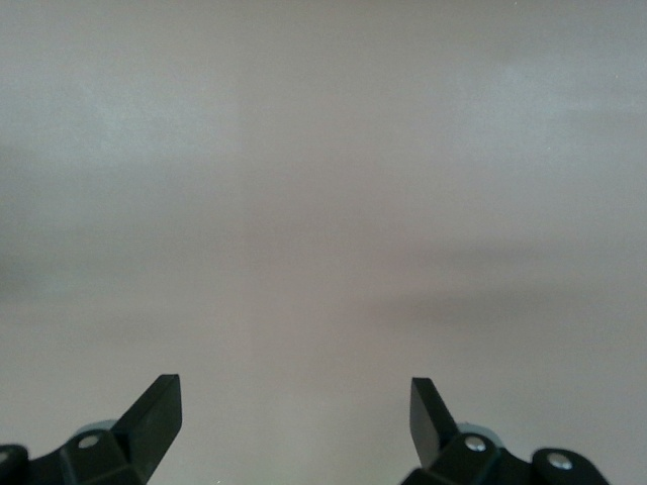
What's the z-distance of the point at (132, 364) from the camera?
56.9 centimetres
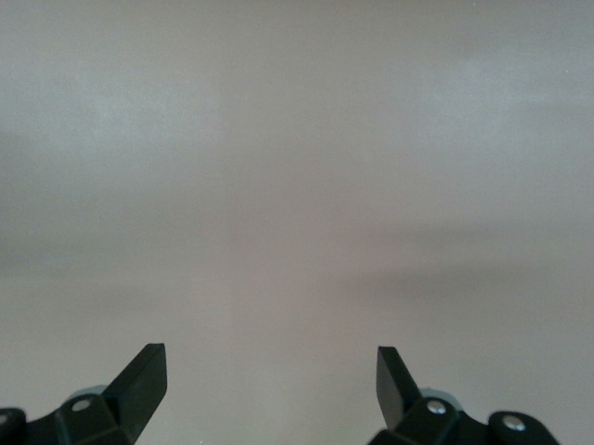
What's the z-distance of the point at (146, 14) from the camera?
49.1 centimetres
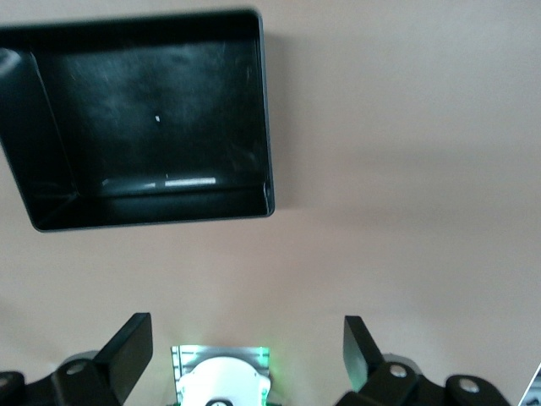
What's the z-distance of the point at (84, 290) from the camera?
58.3 centimetres
